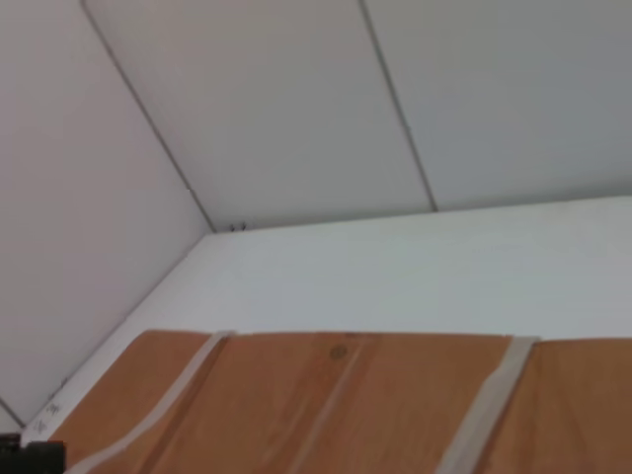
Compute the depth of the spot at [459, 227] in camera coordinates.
690 mm or so.

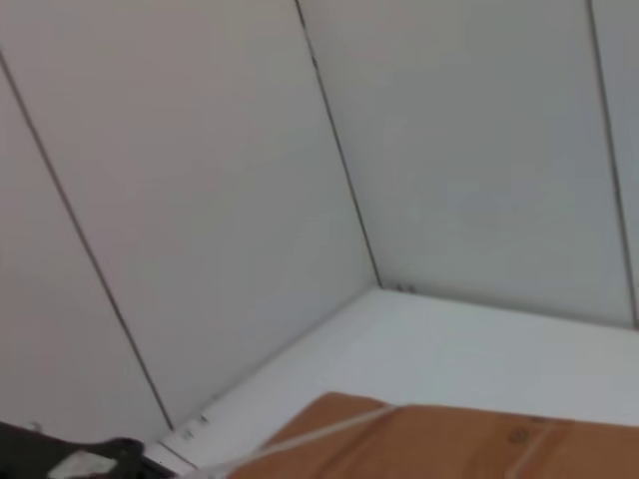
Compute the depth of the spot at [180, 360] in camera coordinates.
839 mm or so.

